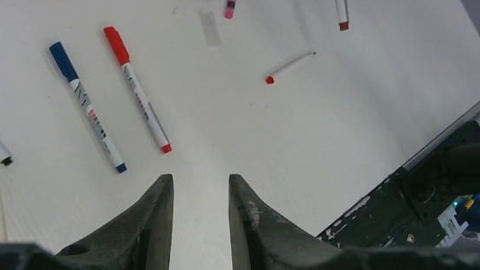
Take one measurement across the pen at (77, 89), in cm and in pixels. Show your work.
Real size ≈ 13.6 cm
Edges: (54, 45), (121, 172)
Size in pixels = √((121 − 54)² + (172 − 45)²) = 144 px
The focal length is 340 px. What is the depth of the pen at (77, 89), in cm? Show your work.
Distance from the camera = focal length × real size / size in pixels = 340 × 13.6 / 144 = 32.1 cm
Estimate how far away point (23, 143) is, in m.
0.30
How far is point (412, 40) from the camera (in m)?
0.52
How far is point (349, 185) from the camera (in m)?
0.42
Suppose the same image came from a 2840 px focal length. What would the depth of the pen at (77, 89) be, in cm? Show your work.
Distance from the camera = focal length × real size / size in pixels = 2840 × 13.6 / 144 = 268.2 cm
